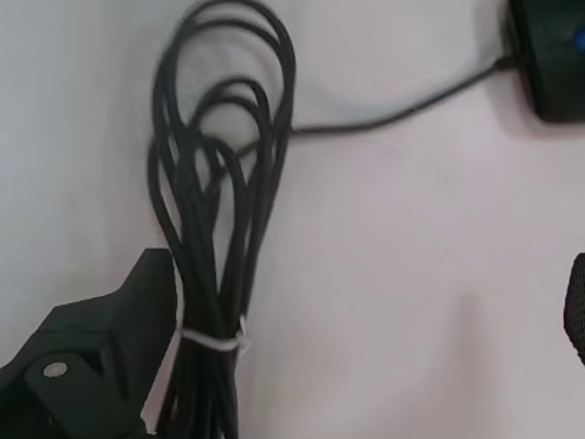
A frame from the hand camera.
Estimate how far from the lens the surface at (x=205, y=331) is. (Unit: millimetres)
169
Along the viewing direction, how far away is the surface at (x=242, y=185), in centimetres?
17.8
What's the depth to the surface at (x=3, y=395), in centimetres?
9.8
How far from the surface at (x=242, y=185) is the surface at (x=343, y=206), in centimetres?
3.2
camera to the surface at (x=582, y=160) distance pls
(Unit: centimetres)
21.6
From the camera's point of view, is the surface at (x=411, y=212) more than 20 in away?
no
